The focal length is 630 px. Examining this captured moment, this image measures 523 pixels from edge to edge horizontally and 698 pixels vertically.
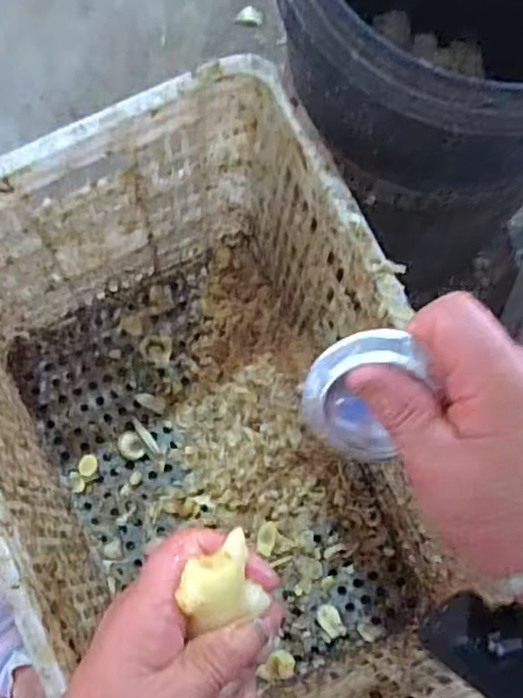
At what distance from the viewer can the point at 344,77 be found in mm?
497

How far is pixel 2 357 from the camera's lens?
717 millimetres

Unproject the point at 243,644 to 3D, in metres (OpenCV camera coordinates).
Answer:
(-0.007, 0.123, 0.237)

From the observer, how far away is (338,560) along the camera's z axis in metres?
0.686

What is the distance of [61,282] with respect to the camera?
680 millimetres

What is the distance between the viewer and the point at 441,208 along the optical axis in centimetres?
60.3

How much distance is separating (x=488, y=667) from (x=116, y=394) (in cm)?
55.4

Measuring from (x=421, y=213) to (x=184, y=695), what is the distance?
1.601ft

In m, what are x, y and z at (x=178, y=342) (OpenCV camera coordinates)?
(-0.102, 0.005, 0.758)

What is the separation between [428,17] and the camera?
2.588 feet

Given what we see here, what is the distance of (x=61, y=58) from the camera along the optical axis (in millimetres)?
890

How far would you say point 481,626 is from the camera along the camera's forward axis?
0.897 feet

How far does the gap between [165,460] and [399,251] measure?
33.1cm

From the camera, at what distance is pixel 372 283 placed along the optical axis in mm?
510

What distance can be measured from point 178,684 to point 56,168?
436mm

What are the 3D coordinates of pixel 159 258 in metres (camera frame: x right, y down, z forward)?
(-0.120, -0.087, 0.739)
